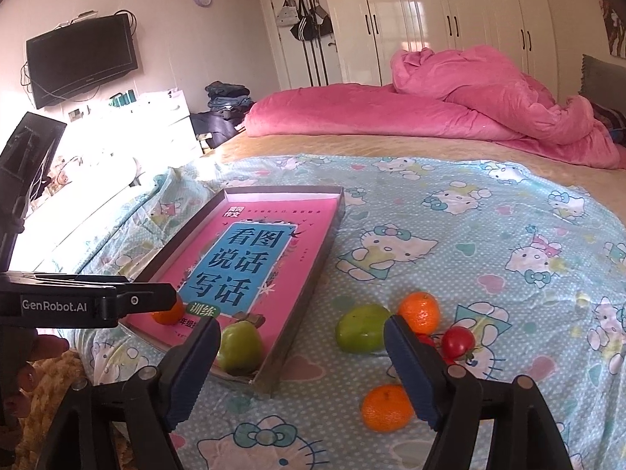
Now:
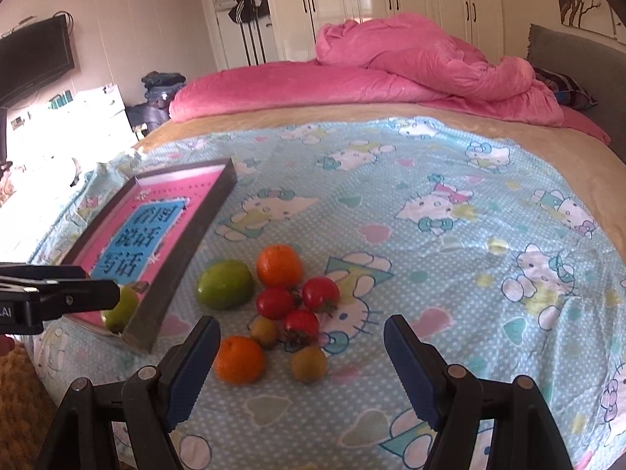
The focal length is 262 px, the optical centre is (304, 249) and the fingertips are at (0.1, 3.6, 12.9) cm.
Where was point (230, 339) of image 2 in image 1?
[385, 389]
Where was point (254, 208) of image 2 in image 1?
[374, 246]
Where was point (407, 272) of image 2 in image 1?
[521, 323]
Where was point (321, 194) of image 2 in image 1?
[438, 237]
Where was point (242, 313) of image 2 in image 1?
[379, 359]
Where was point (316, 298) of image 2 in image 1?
[457, 346]
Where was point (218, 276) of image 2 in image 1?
[366, 321]
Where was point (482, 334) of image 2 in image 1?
[575, 379]
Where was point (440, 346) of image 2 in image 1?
[548, 389]
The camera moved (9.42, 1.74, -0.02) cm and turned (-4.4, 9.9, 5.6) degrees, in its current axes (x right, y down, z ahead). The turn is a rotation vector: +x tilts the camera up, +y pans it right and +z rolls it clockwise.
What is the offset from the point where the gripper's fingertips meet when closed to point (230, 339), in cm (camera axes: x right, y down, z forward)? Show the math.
Same point in image 1: (385, 389)
Lens distortion: too large to triangulate
Estimated depth ≈ 18.2 cm
Right of the camera ≈ -5.5 cm
Down from the camera ≈ 6.8 cm
From the fingertips = (right, down, depth) − fingertips = (-5.5, 6.8, 18.2) − (0.1, 3.6, 12.9) = (-5.6, 3.2, 5.3) cm
Would the fingertips close on that exact spot? no
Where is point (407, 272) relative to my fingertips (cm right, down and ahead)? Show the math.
Same point in image 1: (521, 323)
Lens distortion: too large to triangulate
Estimated depth ≈ 22.7 cm
Right of the camera ≈ 9.5 cm
Down from the camera ≈ 2.1 cm
From the fingertips = (right, down, depth) − fingertips = (9.5, 2.1, 22.7) − (0.1, 3.6, 12.9) = (9.4, -1.5, 9.8) cm
Would the fingertips close on that exact spot? no
